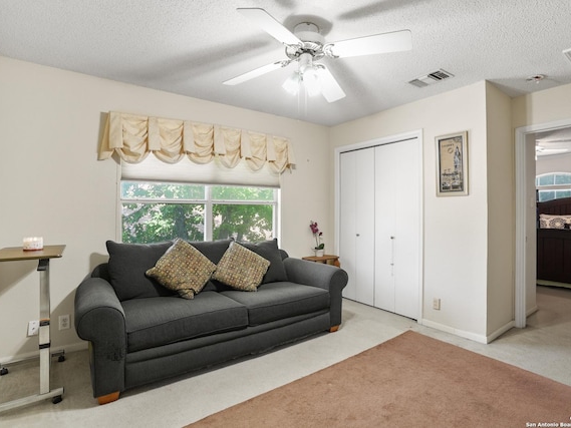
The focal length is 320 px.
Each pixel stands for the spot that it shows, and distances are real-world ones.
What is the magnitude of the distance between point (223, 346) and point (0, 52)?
9.44 feet

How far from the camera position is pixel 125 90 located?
3.09m

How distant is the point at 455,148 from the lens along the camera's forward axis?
3.15 meters

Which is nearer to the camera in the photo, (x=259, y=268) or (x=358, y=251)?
(x=259, y=268)

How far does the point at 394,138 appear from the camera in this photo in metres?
3.75

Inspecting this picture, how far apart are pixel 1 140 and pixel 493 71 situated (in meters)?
4.14

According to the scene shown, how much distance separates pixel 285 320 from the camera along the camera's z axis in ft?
9.17

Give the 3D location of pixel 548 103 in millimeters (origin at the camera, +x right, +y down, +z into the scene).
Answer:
(2583, -1084, 3059)

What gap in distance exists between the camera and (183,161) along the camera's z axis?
3417 millimetres

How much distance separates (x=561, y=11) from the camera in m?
1.88

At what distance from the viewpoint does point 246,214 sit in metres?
3.94

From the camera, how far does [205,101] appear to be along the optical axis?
11.7ft

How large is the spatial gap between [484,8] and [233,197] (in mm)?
2875

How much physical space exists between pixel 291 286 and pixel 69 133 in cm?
246

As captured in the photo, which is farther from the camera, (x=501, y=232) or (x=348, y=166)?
(x=348, y=166)

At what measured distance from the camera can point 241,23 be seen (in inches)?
82.1

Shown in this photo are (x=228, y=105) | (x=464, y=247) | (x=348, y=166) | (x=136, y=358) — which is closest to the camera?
(x=136, y=358)

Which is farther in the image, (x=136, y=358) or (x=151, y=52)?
(x=151, y=52)

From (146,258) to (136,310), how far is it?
1.91ft

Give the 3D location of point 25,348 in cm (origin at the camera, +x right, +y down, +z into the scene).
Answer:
(-215, 111, 266)

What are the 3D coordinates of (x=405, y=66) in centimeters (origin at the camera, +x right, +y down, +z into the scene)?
(102, -125, 267)

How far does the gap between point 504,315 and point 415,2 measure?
3013mm

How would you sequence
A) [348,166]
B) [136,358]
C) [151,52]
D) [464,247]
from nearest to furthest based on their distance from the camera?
1. [136,358]
2. [151,52]
3. [464,247]
4. [348,166]
